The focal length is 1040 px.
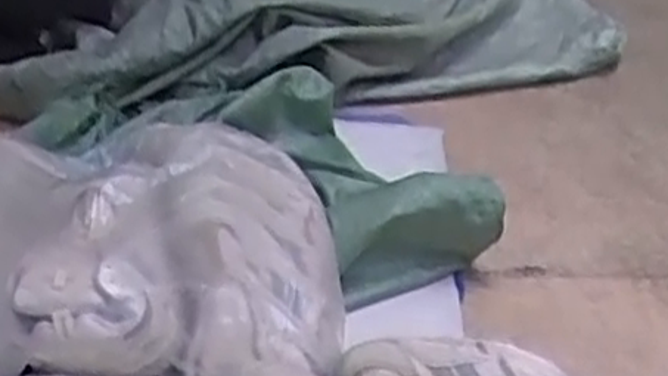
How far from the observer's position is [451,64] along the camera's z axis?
5.881ft

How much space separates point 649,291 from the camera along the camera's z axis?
50.67 inches

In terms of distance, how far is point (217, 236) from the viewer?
102.5 centimetres

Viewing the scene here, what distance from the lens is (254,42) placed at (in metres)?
1.657

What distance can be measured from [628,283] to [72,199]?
26.93 inches

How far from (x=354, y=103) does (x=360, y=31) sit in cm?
13.5

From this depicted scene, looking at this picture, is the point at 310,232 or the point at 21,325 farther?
the point at 310,232

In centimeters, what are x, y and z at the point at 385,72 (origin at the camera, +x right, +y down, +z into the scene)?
(8.6, -19.3, 175.8)

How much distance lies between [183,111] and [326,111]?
0.771 feet

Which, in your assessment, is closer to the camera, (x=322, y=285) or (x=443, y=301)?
(x=322, y=285)

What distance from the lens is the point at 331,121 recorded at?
161.1 centimetres

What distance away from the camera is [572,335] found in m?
1.205

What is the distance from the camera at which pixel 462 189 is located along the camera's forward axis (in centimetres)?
124.5

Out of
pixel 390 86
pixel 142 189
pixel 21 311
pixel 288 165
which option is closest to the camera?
pixel 21 311

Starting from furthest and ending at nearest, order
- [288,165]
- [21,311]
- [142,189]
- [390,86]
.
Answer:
1. [390,86]
2. [288,165]
3. [142,189]
4. [21,311]

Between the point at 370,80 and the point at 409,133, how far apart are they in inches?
7.02

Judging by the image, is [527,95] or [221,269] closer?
[221,269]

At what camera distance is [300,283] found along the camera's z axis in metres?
1.045

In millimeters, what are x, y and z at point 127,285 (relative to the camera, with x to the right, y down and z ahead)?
(-186, 88, 927)

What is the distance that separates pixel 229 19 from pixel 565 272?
2.195 ft

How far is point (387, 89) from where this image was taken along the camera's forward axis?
174.1 cm

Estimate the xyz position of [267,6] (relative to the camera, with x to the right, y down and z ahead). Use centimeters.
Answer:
(-10.6, -28.9, 166.6)

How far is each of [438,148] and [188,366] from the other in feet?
2.314
